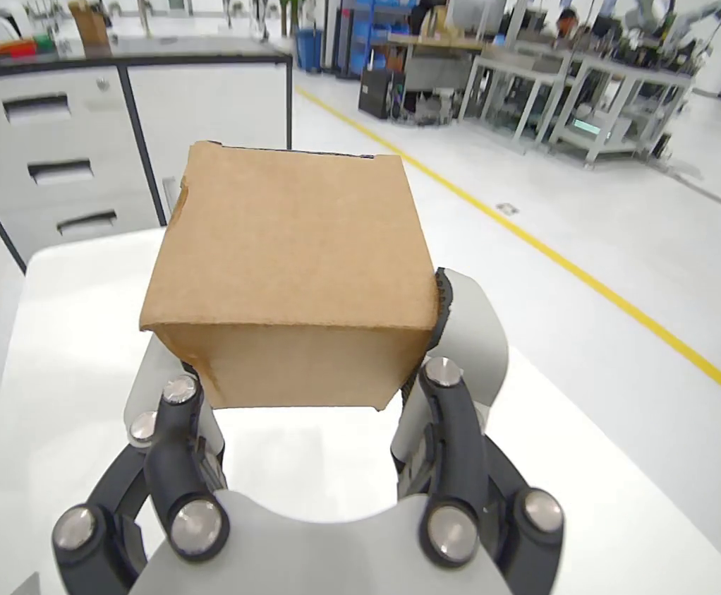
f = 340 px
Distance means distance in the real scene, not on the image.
Prompt: What distance is there between pixel column 326, row 16 and pixel column 650, row 294?
Response: 4547 mm.

Prompt: What depth does the camera see pixel column 638, row 457 at?
Response: 1070 mm.

Prompt: How far off is pixel column 27, row 509 from whoever took this picture?
Response: 256 mm.

